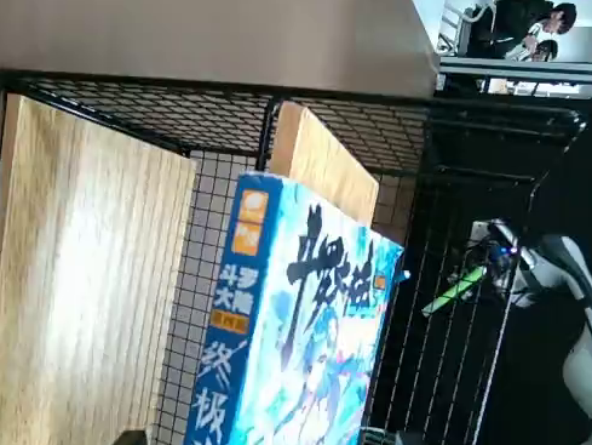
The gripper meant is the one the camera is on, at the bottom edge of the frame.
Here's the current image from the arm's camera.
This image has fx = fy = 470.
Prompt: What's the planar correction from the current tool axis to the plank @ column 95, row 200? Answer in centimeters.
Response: 11.3 cm left, 8.8 cm up

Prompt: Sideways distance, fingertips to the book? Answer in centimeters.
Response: 1.0 cm right

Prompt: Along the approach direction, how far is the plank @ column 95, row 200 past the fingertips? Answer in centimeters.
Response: approx. 12.5 cm

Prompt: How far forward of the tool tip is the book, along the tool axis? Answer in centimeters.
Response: approx. 1.9 cm

